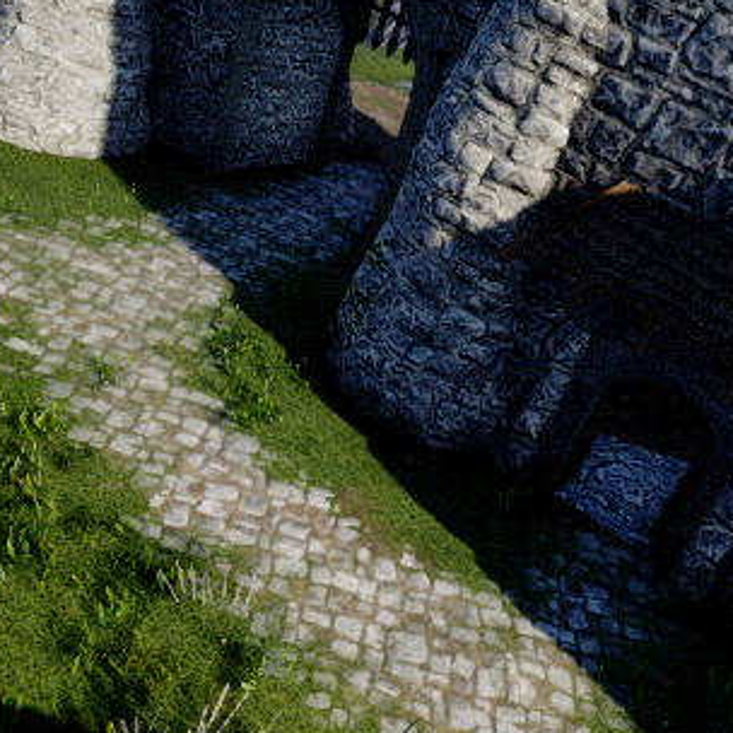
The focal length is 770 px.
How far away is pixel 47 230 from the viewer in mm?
15421

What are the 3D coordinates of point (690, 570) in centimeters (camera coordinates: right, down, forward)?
(510, 313, 1183)

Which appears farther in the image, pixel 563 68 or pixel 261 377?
pixel 261 377

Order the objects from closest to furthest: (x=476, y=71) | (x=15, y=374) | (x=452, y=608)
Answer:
1. (x=452, y=608)
2. (x=476, y=71)
3. (x=15, y=374)

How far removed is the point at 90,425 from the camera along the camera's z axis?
11.5 meters

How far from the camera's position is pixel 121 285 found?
14591 millimetres

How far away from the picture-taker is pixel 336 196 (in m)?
21.4

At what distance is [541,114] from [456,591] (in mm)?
6839

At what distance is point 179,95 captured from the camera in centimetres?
1986

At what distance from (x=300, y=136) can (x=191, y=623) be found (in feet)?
51.1

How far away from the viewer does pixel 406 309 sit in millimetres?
12704

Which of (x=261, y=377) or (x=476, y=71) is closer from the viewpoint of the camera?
(x=476, y=71)

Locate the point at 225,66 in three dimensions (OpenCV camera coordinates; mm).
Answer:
(-3327, -7369, 18686)

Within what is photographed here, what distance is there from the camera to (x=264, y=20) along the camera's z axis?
18.2 metres

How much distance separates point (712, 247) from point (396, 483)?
589 cm

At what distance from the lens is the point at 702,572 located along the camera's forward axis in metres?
11.7

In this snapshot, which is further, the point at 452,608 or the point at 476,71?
the point at 476,71

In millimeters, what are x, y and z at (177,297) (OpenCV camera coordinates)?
(-3363, -1362, 14781)

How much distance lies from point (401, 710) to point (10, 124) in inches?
592

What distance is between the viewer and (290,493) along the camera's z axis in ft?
37.7

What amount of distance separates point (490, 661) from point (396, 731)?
156 centimetres

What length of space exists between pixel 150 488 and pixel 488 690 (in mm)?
5005

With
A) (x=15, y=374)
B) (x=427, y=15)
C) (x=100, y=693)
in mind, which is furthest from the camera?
(x=427, y=15)
